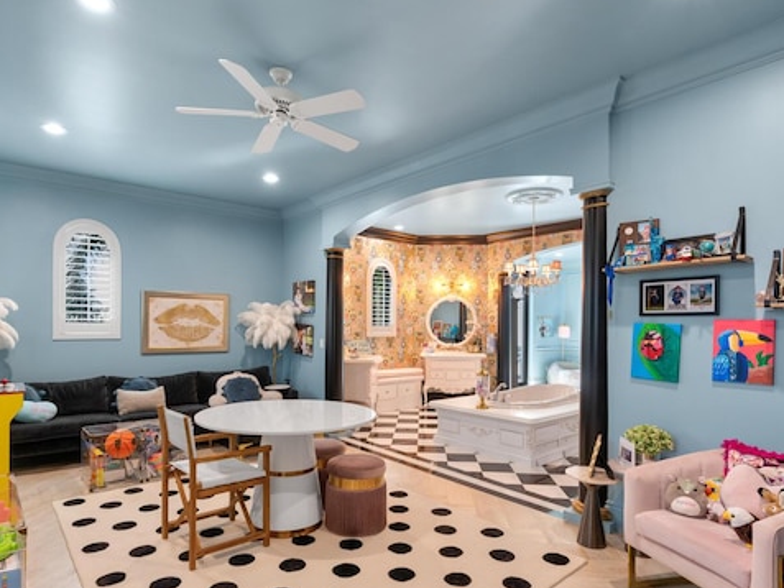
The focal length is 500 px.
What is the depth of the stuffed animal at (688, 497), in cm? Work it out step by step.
Edges: (664, 499), (706, 499)
Physical size ~ 21.7 cm
Apparent size = 706 - 664 = 42 px
Distance = focal length * physical size / apparent size = 500 * 21.7 / 42 = 258.3 cm
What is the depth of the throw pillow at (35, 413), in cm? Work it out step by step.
Edges: (17, 412), (57, 412)
Physical size ~ 37.2 cm
Apparent size = 57 - 17 = 40 px
Distance = focal length * physical size / apparent size = 500 * 37.2 / 40 = 465.0 cm
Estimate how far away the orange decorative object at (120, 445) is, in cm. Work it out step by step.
Edges: (104, 444), (137, 444)
Physical size ~ 28.1 cm
Apparent size = 137 - 104 = 33 px
Distance = focal length * physical size / apparent size = 500 * 28.1 / 33 = 425.8 cm
